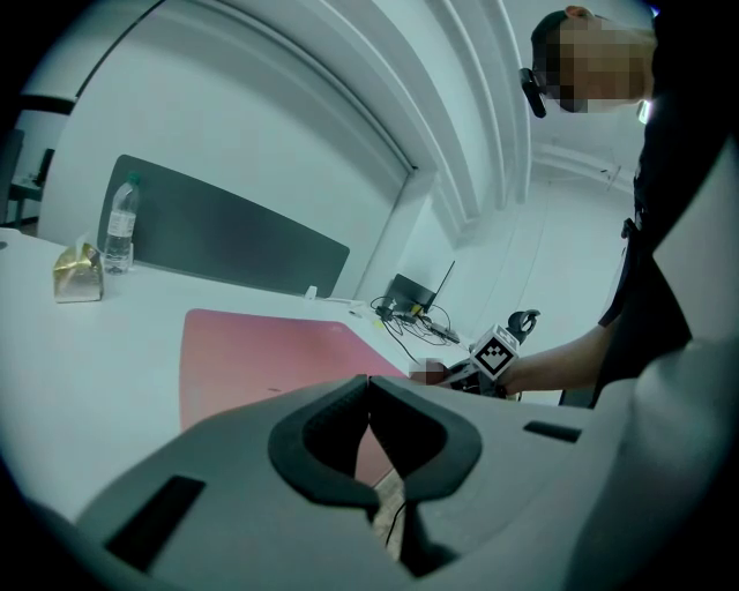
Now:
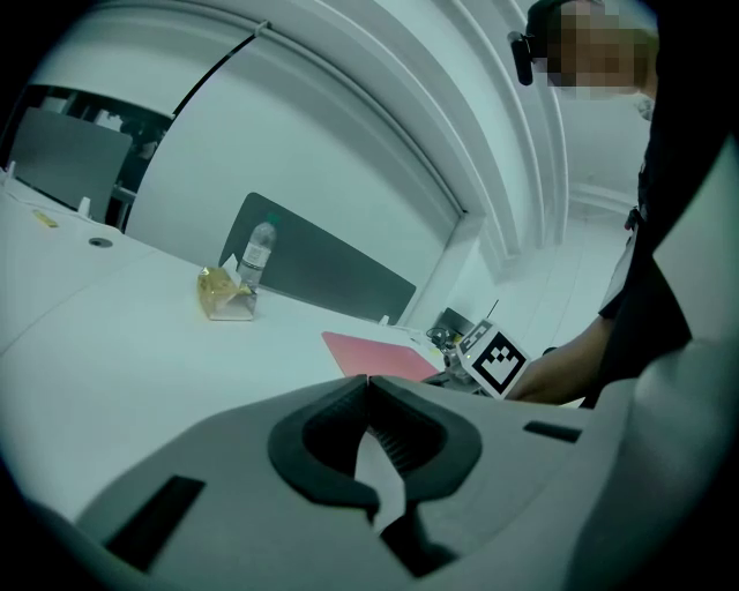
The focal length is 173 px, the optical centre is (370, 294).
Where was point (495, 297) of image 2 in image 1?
[452, 259]
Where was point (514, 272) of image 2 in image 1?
[474, 237]
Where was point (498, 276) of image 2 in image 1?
[456, 240]
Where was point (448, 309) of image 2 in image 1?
[398, 276]
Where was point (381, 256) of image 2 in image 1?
[310, 218]
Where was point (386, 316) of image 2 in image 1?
[313, 287]
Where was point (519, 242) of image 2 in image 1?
[477, 205]
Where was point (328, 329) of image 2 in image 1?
[204, 306]
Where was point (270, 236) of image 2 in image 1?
[130, 197]
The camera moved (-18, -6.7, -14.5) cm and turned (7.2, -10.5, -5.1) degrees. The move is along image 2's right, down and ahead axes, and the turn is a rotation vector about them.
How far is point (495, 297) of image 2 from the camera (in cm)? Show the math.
Match in image 1: (452, 259)
Lens distortion: too large to triangulate
Depth ≈ 184.0 cm
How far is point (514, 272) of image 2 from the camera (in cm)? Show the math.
Match in image 1: (474, 237)
Lens distortion: too large to triangulate
Depth ≈ 176.1 cm
